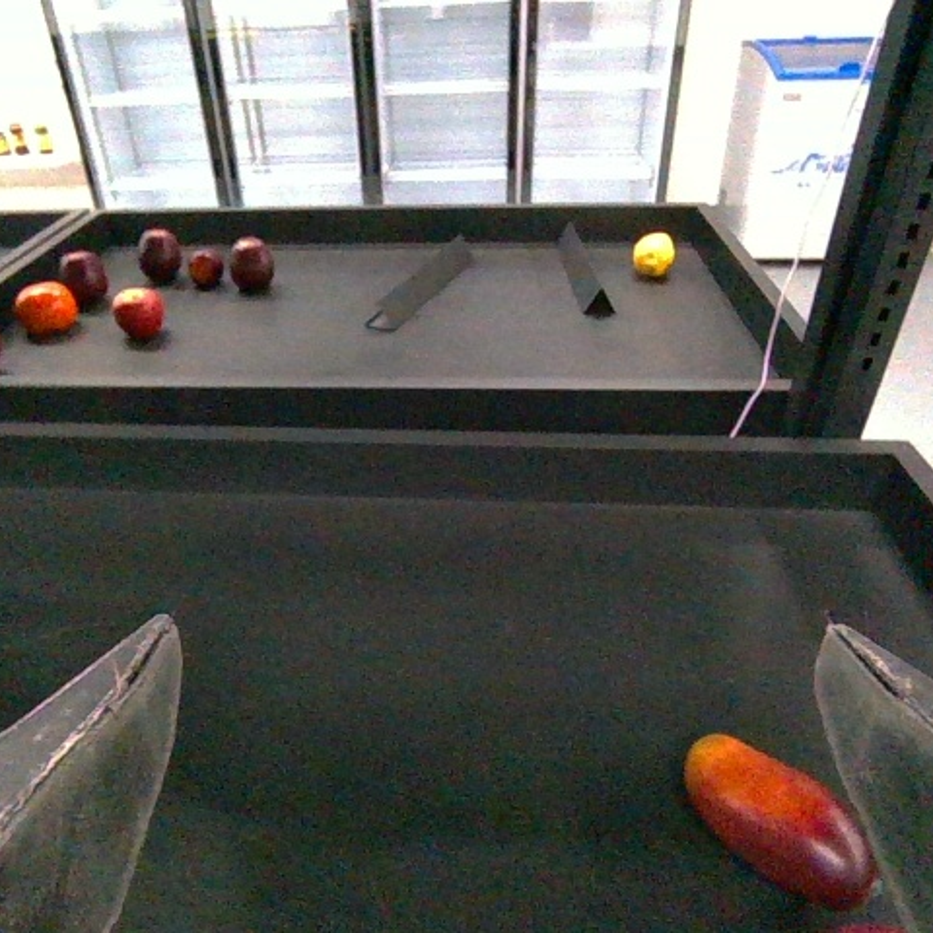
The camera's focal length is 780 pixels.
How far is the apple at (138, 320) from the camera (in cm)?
114.3
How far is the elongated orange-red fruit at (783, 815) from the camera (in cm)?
48.1
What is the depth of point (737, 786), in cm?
48.6
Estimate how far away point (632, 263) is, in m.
1.37
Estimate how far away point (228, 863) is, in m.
0.49
